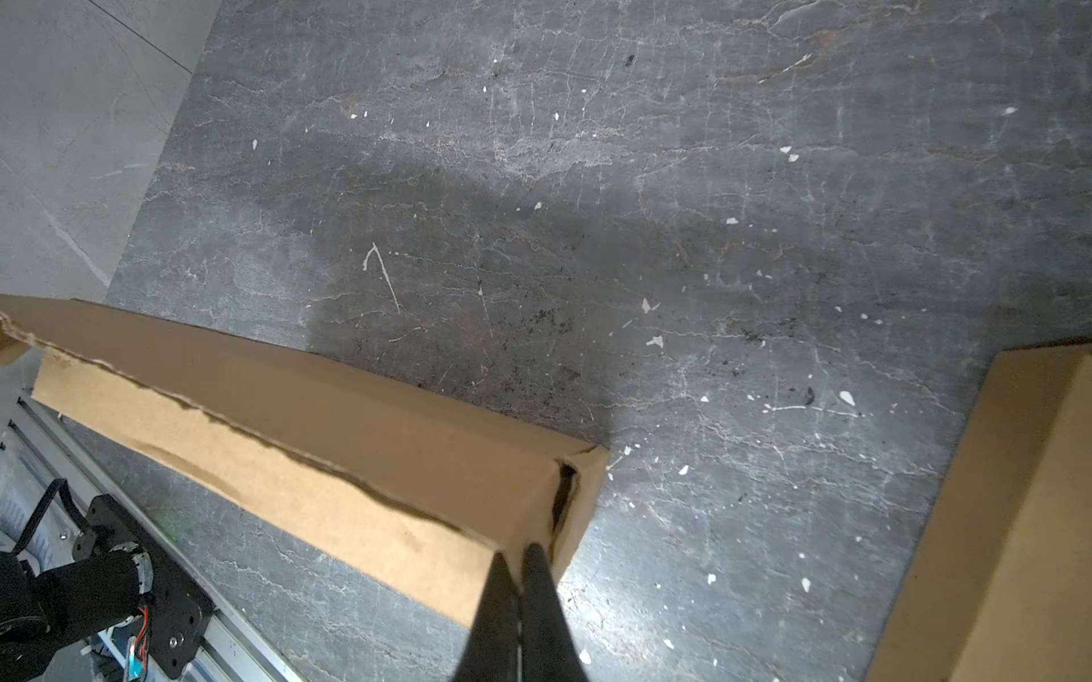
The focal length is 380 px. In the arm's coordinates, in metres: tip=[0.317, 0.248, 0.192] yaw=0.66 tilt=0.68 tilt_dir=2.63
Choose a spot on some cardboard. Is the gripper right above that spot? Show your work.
Cardboard: pixel (968, 581)
Spot straight below the gripper: (596, 458)
Offset right in the image ≈ 0.172 m
Offset up in the image ≈ -0.040 m
Image right, in the arm's axes = (cos(yaw), sin(yaw)) = (cos(0.66), sin(0.66)) = (0.790, 0.613)
Image up, in the arm's axes = (-sin(yaw), cos(yaw)) = (-0.613, 0.790)
Move = offset right × image right + offset up × image up = 0.172 × (0.790, 0.613) + (-0.040) × (-0.613, 0.790) = (0.160, 0.074) m
Goal = tip + move = (0.317, 0.248) + (0.160, 0.074) = (0.477, 0.322) m
Distance to move = √(0.160² + 0.074²) = 0.176 m
Lined up (within 0.02 m)? 0.176 ≥ 0.02, so no
